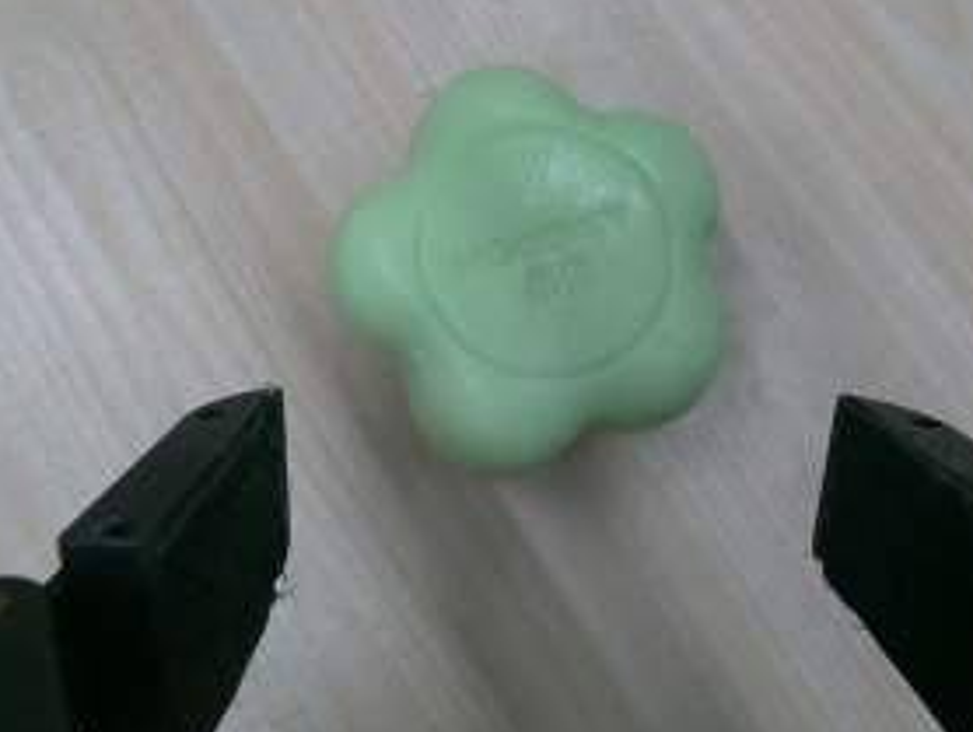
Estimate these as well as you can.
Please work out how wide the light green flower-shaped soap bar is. From the image, the width of the light green flower-shaped soap bar is estimated at 58 millimeters.
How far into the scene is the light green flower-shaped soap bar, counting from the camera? The light green flower-shaped soap bar is at a depth of 115 millimeters.
